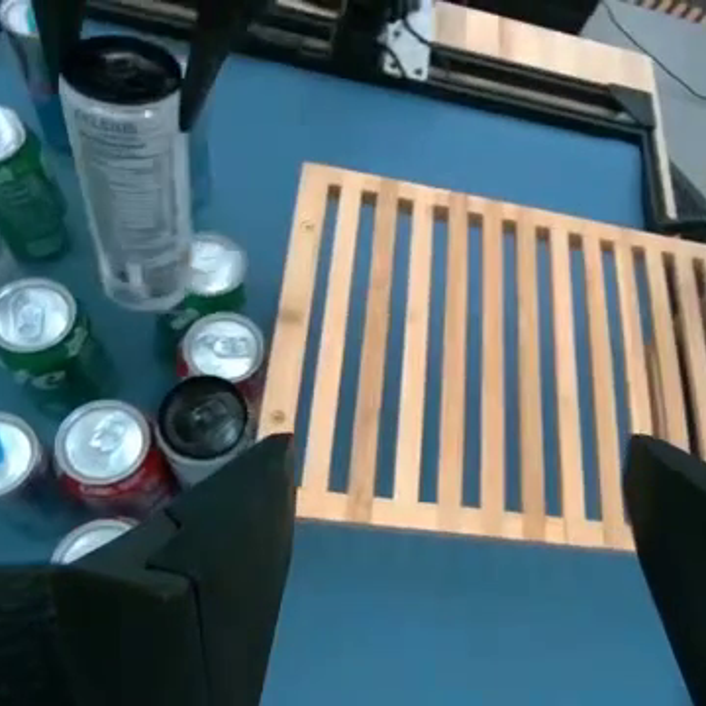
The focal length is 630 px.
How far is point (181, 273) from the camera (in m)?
0.393
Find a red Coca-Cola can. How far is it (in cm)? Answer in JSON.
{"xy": [110, 459], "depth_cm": 38.5}
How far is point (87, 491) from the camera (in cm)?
38.0
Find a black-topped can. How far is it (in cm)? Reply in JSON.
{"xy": [204, 424], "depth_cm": 38.0}
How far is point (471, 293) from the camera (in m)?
0.493
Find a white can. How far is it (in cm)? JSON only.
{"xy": [118, 71], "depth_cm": 29.8}
